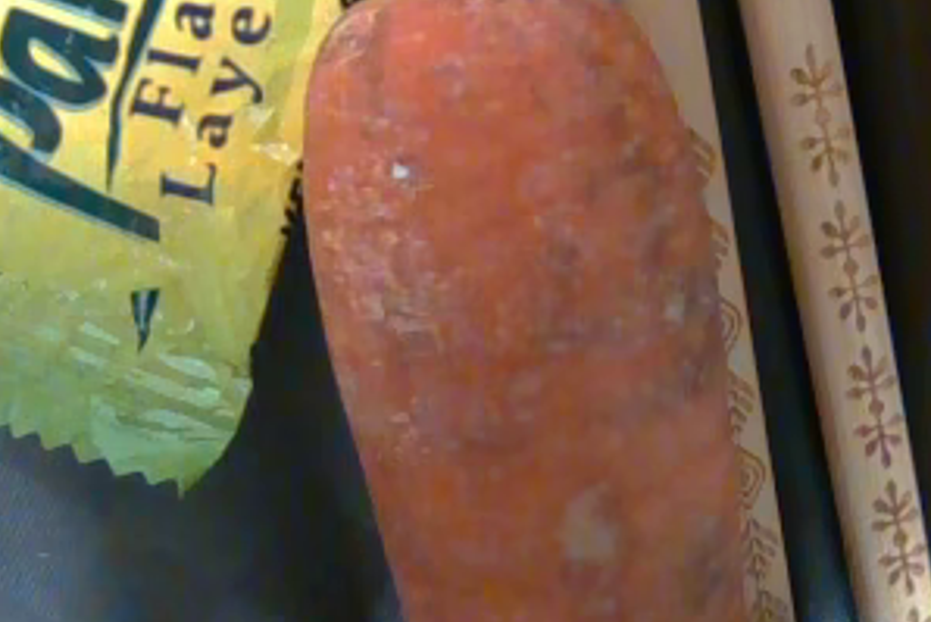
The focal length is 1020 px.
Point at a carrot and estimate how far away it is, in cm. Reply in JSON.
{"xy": [504, 182], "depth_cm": 6.0}
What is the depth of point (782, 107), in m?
0.08
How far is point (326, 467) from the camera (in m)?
0.10
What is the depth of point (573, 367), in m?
0.06
